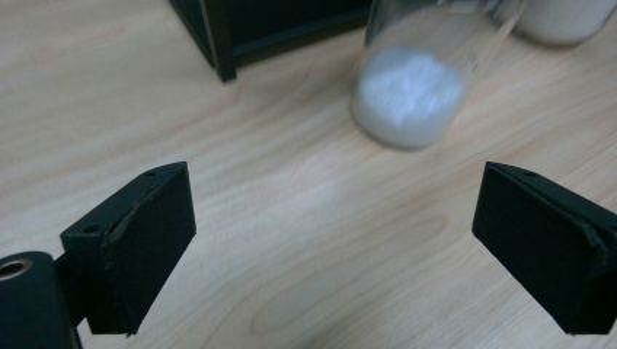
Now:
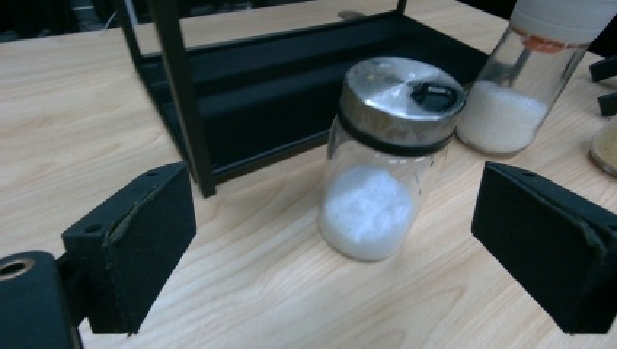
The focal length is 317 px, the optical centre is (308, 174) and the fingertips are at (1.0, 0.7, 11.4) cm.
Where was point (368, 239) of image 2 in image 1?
[411, 120]
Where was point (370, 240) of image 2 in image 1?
[413, 122]
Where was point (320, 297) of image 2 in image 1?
[354, 183]
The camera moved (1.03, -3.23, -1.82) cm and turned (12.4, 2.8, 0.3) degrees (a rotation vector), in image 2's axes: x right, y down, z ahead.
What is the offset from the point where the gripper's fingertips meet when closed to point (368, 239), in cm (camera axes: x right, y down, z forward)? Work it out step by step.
In image 1: (411, 120)
Lens distortion: small
Corrected for the turn = (411, 120) rotated by (-12.4, -2.8, -0.3) degrees = (393, 189)
Shift in y = 189 - 239 = -50 px
Pixels from centre = 189 - 174 = 15 px
Depth = (focal length * move down - pixels from centre * move ahead) / shift = (317 * (-3.23) - 15 * (-1.82)) / (-50) = (-1023.91 - (-27.3)) / (-50) = -996.61 / (-50) = 19.9 cm
Right of the camera = (x - centre x) * depth / focal length = (368 - 308) * 19.9 / 317 = 3.8 cm
Down from the camera = (y - centre y) * depth / focal length = (239 - 174) * 19.9 / 317 = 4.1 cm
Offset = (right, down, depth) - fingertips = (3.8, 4.1, 19.9) - (1.0, 0.7, 11.4) = (2.8, 3.4, 8.5) cm
Between the fingers? no
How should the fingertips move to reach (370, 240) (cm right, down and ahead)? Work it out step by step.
In image 1: (413, 122)
Lens distortion: small
Corrected for the turn = (413, 122) rotated by (-12.4, -2.8, -0.3) degrees = (395, 191)
Shift in y = 191 - 240 = -49 px
Pixels from centre = 191 - 174 = 17 px
Depth = (focal length * move down - pixels from centre * move ahead) / shift = (317 * (-3.23) - 17 * (-1.82)) / (-49) = (-1023.91 - (-30.94)) / (-49) = -992.97 / (-49) = 20.3 cm
Right of the camera = (x - centre x) * depth / focal length = (370 - 308) * 20.3 / 317 = 4.0 cm
Down from the camera = (y - centre y) * depth / focal length = (240 - 174) * 20.3 / 317 = 4.2 cm
Offset = (right, down, depth) - fingertips = (4.0, 4.2, 20.3) - (1.0, 0.7, 11.4) = (3.0, 3.5, 8.9) cm
Between the fingers? no
